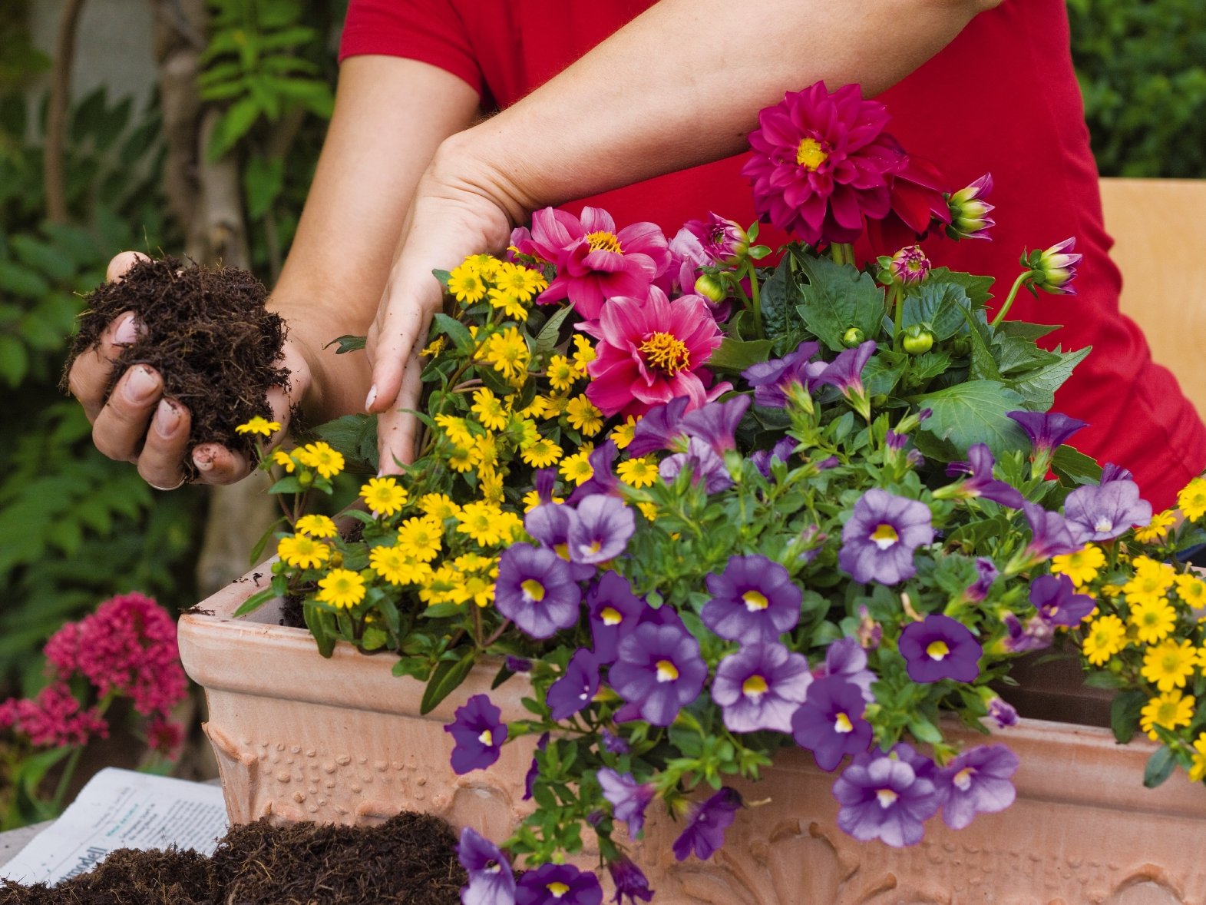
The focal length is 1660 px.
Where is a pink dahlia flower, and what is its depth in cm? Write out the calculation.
Position in the image: (823, 163)
Edge pixels: (798, 236), (850, 84)
Size in the image = sqrt((850 - 798)^2 + (236 - 84)^2) = 161 px
Real size ≈ 8.8 cm
Depth = focal length * real size / size in the image = 1660 * 8.8 / 161 = 90.7 cm
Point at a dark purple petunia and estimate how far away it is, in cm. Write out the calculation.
Position in the image: (659, 671)
Edge pixels: (656, 725), (661, 625)
Size in the image = sqrt((661 - 656)^2 + (725 - 625)^2) = 100 px
Real size ≈ 4.7 cm
Depth = focal length * real size / size in the image = 1660 * 4.7 / 100 = 78.0 cm
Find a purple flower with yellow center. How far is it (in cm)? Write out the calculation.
Position in the image: (884, 799)
Edge pixels: (837, 778), (929, 818)
Size in the image = sqrt((929 - 837)^2 + (818 - 778)^2) = 100 px
Real size ≈ 4.6 cm
Depth = focal length * real size / size in the image = 1660 * 4.6 / 100 = 76.4 cm
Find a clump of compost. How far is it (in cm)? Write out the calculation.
Position in the image: (196, 342)
Edge pixels: (103, 283), (269, 407)
Size in the image = sqrt((269 - 103)^2 + (407 - 283)^2) = 207 px
Real size ≈ 12.4 cm
Depth = focal length * real size / size in the image = 1660 * 12.4 / 207 = 99.4 cm
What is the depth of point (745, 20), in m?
0.976
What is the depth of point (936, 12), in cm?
97.2
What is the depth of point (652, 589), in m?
0.806
